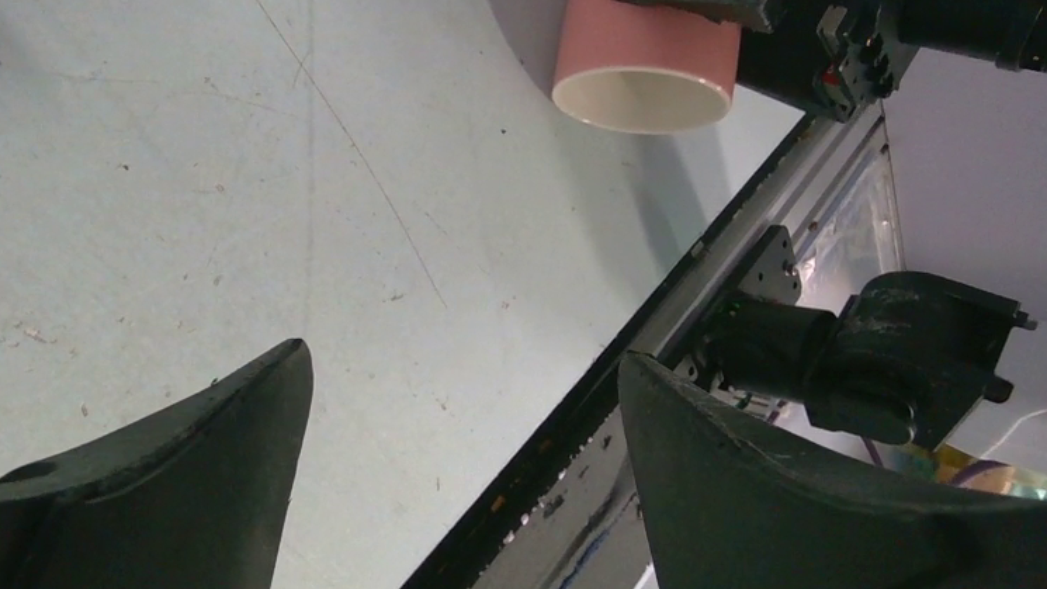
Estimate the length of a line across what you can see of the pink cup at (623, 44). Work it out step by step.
Physical size ≈ 7.7 cm
Endpoints: (561, 32), (737, 67)
Apparent size = sqrt((737 - 561)^2 + (67 - 32)^2) = 179 px
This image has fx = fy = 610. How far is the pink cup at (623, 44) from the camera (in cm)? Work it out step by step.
Depth = focal length * physical size / apparent size = 610 * 7.7 / 179 = 26.2 cm
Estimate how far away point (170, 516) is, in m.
0.08
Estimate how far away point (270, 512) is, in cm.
12.1
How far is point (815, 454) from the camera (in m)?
0.09
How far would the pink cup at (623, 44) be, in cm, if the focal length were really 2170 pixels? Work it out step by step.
Depth = focal length * physical size / apparent size = 2170 * 7.7 / 179 = 93.3 cm
